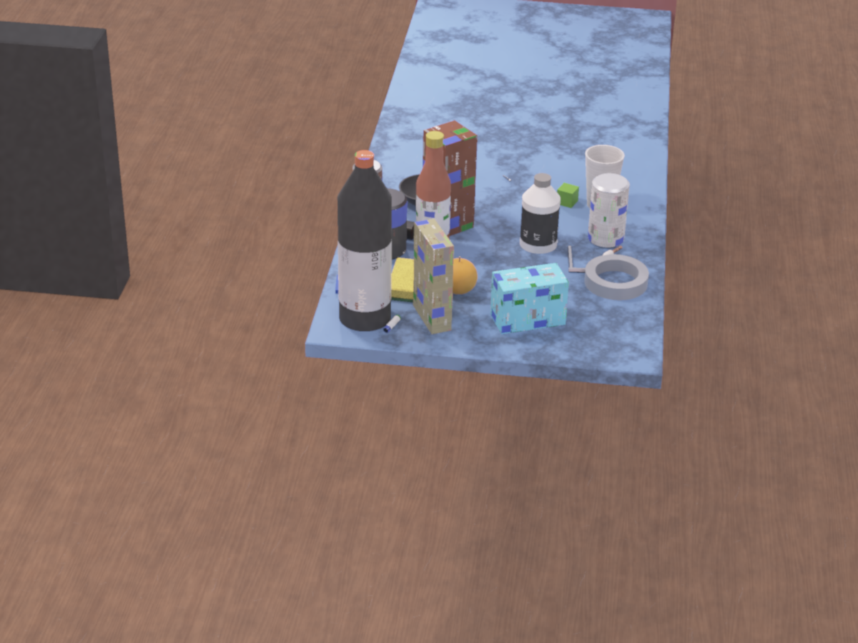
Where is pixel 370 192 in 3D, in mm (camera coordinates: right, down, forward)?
(-93, -205, 2678)

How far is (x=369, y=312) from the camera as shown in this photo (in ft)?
9.155

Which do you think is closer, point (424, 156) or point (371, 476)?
point (424, 156)

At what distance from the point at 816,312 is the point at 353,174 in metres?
2.127

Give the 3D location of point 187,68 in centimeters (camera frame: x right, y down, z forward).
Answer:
(-79.9, -83.7, 558.3)

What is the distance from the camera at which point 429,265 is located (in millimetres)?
2749

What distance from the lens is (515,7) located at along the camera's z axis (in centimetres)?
390.2

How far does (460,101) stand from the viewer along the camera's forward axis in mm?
3505

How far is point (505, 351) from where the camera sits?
277.3cm

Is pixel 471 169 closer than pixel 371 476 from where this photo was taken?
Yes

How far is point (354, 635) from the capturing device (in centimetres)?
345.5

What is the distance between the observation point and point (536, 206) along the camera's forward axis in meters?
2.970

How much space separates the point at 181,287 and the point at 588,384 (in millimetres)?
1132

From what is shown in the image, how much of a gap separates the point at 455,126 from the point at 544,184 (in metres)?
0.193

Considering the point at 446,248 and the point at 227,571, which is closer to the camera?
the point at 446,248

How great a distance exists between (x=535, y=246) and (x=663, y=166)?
1.379 ft

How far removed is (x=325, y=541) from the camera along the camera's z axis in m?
3.687
